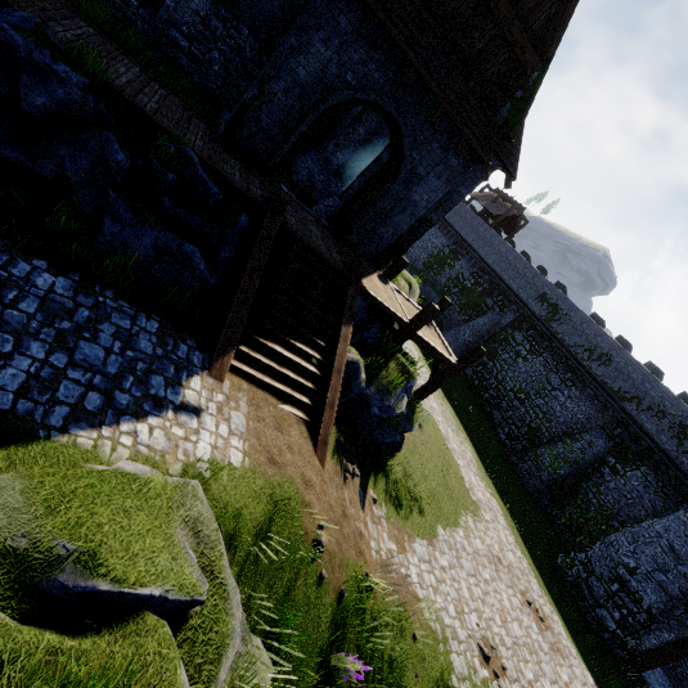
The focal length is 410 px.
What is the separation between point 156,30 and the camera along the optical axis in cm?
1108

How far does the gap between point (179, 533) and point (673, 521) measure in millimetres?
24885

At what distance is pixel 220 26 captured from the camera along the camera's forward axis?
1143 cm

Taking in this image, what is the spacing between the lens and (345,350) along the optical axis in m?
10.6

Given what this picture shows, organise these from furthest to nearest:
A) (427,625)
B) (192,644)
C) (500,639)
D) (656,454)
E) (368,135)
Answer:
(656,454) > (368,135) > (500,639) > (427,625) > (192,644)

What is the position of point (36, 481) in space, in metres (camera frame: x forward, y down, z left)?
(4.26, 1.46, 3.29)

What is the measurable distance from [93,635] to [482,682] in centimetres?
1160

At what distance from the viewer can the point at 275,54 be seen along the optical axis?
10.4m

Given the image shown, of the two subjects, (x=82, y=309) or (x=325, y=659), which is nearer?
(x=82, y=309)

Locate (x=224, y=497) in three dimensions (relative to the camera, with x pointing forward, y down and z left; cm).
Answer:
(621, 229, 181)

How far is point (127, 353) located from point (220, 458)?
226 cm

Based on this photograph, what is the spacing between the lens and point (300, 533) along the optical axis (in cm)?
768

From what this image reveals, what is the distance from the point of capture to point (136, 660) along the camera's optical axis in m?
3.79

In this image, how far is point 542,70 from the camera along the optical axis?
11551mm

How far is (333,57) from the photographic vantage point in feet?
33.6

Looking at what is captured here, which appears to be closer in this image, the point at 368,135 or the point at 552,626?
the point at 552,626

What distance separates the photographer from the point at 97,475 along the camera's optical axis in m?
4.76

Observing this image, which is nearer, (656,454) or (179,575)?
(179,575)

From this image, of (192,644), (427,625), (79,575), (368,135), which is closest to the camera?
(79,575)

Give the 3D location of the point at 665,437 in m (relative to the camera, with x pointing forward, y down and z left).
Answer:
(25.51, 5.37, -18.58)

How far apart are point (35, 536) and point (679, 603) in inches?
1039

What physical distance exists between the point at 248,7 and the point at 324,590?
15.1 m

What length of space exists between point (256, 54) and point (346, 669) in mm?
15654
